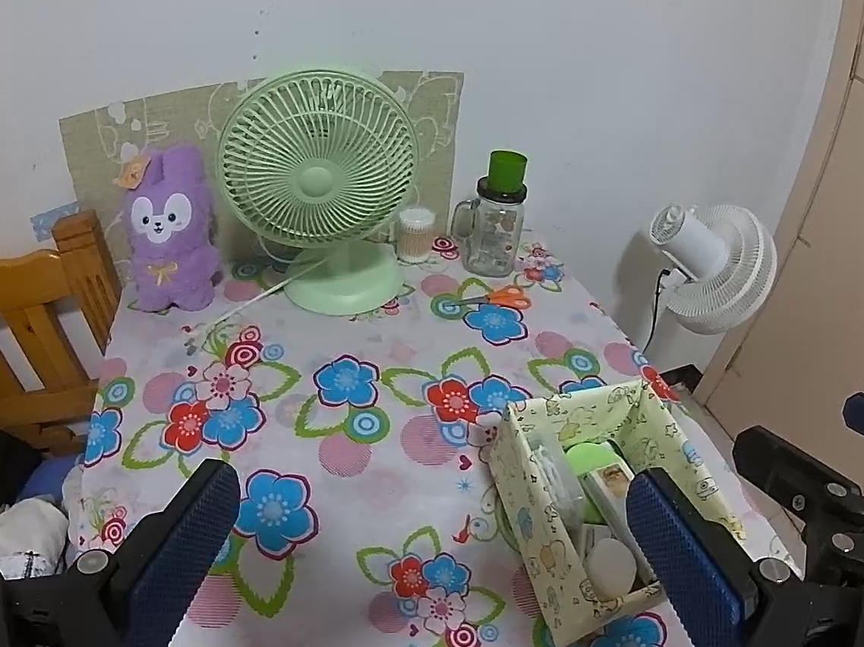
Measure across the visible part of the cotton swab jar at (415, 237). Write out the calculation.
Actual size ≈ 8.7 cm
Opposite edges: (415, 208), (415, 263)
Size in the image = 263 - 208 = 55 px
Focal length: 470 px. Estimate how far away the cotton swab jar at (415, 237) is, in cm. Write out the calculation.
Distance from the camera = focal length × actual size / size in the image = 470 × 8.7 / 55 = 74.3 cm
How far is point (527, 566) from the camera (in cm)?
36.2
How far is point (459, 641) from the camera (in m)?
0.323
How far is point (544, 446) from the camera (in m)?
0.401
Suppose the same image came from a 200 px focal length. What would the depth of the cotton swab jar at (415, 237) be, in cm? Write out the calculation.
Distance from the camera = focal length × actual size / size in the image = 200 × 8.7 / 55 = 31.6 cm
